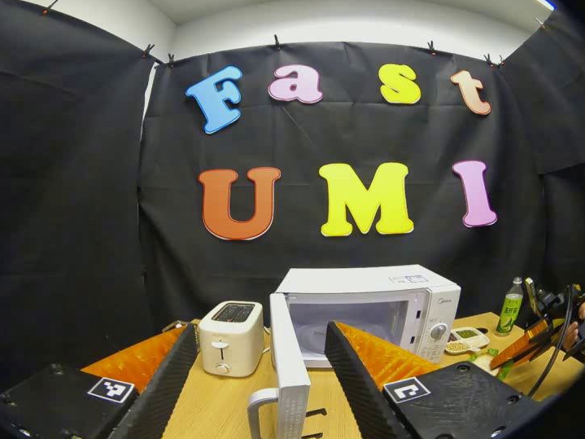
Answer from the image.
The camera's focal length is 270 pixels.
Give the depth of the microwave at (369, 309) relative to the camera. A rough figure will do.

about 53 cm

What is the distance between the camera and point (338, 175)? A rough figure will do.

about 91 cm

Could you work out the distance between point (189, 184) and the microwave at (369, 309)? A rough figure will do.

about 78 cm

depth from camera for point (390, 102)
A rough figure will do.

about 90 cm

